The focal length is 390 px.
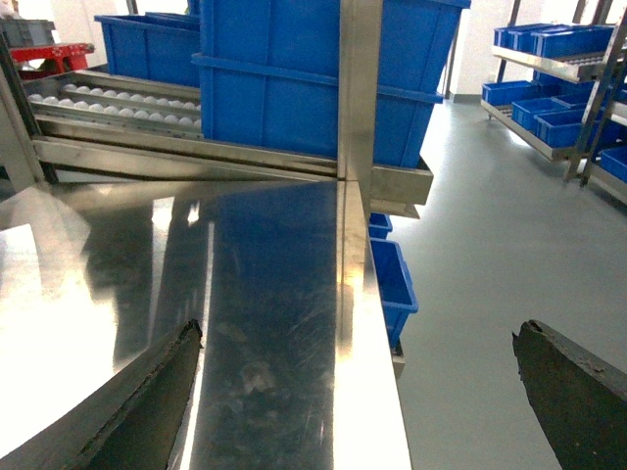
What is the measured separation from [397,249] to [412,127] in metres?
0.58

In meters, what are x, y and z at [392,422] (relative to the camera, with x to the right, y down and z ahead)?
(0.056, 0.141, 0.306)

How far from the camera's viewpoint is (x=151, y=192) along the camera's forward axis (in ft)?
2.29

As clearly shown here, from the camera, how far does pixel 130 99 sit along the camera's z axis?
3.464ft

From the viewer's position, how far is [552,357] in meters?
0.08

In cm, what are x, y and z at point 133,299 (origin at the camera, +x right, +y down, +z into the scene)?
(-20.9, 6.2, 43.3)

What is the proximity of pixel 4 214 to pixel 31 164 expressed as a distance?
15.9cm

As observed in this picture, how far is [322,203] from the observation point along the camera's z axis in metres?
0.67

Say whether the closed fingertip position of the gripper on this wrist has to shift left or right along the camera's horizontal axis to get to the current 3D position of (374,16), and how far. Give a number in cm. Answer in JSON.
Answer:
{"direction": "right", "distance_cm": 7.2}

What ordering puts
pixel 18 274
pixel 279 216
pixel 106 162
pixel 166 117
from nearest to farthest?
1. pixel 18 274
2. pixel 279 216
3. pixel 106 162
4. pixel 166 117

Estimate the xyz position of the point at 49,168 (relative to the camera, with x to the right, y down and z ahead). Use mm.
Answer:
(-535, -147, 761)

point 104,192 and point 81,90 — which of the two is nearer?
point 104,192

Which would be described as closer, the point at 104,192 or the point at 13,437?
the point at 13,437

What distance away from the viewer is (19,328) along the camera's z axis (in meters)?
0.39

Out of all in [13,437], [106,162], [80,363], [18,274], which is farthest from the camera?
[106,162]

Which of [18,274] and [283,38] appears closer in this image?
[18,274]

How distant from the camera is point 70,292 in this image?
0.44 metres

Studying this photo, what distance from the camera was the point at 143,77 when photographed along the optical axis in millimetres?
1179

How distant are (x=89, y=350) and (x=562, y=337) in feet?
1.31

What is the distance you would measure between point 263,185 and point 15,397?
488 millimetres

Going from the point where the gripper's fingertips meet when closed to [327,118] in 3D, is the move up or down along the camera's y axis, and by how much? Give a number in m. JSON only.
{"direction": "up", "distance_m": 0.269}

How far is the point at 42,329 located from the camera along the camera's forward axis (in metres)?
0.39

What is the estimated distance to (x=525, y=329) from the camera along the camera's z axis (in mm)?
98

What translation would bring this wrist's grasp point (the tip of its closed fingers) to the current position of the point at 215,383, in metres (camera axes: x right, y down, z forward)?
(-0.101, 0.099, 0.236)

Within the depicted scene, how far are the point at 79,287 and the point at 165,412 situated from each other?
0.44 metres

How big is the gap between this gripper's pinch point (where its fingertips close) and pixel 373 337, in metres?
0.30

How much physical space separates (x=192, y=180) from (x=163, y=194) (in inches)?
3.48
